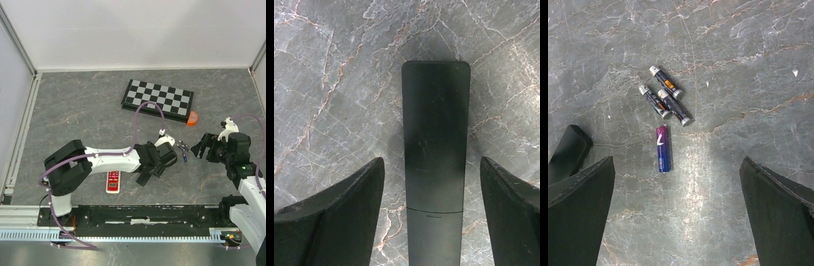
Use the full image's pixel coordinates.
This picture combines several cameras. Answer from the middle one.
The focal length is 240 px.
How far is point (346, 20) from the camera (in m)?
0.137
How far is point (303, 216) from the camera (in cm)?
6.6
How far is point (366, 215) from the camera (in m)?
0.110
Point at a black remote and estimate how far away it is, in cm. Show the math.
Position in the image: (435, 138)
Edges: (405, 163), (465, 163)
Size in pixels = 465 - 405 = 60 px
Physical size ≈ 3.7 cm
Distance = focal length · physical size / size in pixels = 240 · 3.7 / 60 = 14.8 cm
